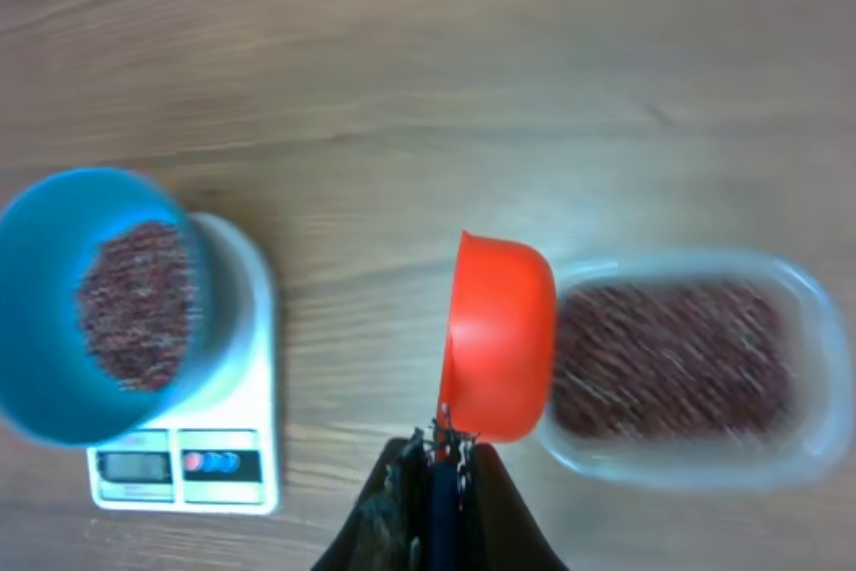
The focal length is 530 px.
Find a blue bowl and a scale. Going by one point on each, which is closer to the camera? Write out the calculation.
Blue bowl: at (57, 398), depth ≈ 33.9 cm
Scale: at (193, 464), depth ≈ 38.1 cm
Comparison: 33.9 < 38.1
Closer to the camera: blue bowl
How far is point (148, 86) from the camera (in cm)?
44.0
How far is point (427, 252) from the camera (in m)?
0.379
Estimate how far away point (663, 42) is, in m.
0.357
